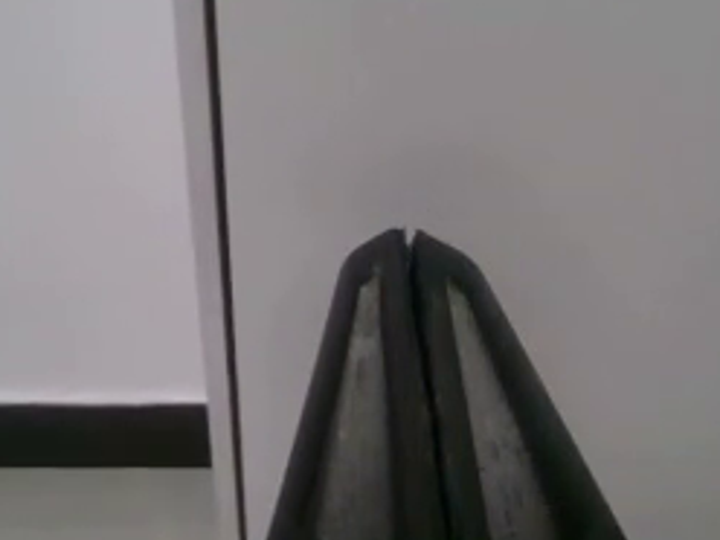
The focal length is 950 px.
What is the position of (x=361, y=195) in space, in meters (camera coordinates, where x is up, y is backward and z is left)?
(0.023, -0.304, 0.000)

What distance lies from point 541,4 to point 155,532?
0.554 m

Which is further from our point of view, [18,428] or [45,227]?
[18,428]

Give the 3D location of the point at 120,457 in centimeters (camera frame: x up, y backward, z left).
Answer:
(-14.7, -74.0, 18.8)

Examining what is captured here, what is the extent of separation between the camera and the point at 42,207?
613 millimetres

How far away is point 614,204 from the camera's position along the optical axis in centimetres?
31.4

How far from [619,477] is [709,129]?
0.166 m

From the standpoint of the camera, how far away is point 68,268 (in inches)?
25.32

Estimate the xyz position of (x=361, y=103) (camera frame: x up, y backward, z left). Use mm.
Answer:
(49, -283, 0)

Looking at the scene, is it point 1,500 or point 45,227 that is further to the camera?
point 1,500

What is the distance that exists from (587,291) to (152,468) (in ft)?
1.645

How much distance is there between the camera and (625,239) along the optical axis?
1.058 ft

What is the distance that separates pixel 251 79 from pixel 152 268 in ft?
1.281

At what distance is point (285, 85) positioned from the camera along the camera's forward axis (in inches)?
10.94

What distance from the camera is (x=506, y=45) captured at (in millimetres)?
277

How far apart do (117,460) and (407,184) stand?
0.514 m

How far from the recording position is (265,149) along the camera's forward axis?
29.0cm

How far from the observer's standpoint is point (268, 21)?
0.266 metres

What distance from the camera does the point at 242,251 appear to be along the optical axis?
311 mm

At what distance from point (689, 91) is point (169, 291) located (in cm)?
44.0
